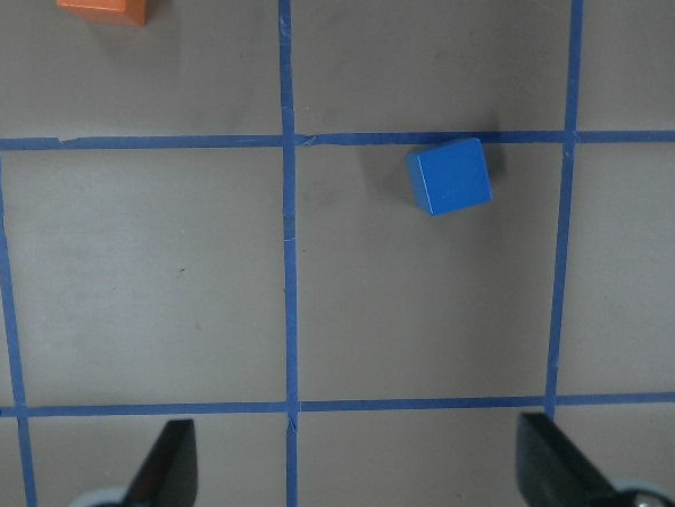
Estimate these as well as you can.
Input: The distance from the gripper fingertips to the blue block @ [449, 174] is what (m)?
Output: approx 0.278m
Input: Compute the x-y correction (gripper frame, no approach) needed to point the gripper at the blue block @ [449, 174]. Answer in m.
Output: 0.090m to the right; 0.078m up
